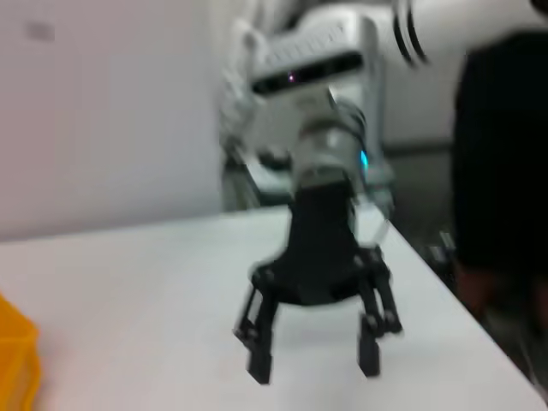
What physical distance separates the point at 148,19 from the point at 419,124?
5.716ft

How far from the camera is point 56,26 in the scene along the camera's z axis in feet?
2.076

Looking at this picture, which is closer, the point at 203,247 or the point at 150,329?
the point at 150,329

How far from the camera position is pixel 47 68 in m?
0.648

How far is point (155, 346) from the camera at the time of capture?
1.637 ft

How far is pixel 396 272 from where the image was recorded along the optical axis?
0.615 meters

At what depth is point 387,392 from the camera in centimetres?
43.7

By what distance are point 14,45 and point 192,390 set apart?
1.524 feet

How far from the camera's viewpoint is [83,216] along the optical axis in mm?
724

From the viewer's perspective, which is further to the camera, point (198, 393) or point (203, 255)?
point (203, 255)

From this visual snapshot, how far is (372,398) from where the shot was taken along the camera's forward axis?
1.413ft

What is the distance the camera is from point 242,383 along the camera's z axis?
45.0 centimetres

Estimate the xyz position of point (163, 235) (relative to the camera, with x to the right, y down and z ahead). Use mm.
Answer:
(-144, 38, 718)

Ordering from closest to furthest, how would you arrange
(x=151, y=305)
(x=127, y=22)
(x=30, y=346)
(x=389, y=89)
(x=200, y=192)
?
(x=30, y=346) < (x=151, y=305) < (x=127, y=22) < (x=200, y=192) < (x=389, y=89)

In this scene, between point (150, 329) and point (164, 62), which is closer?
point (150, 329)

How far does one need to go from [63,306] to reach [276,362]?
0.247 m

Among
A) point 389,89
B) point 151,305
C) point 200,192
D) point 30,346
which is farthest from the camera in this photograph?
point 389,89

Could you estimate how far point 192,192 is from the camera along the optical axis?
73.7 cm

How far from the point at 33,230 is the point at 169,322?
11.89 inches

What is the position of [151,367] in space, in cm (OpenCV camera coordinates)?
(-10.5, 14.4, 47.2)

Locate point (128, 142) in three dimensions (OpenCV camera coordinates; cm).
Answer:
(-18.7, -8.7, 69.6)

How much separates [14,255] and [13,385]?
1.086ft

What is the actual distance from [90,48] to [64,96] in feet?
0.226
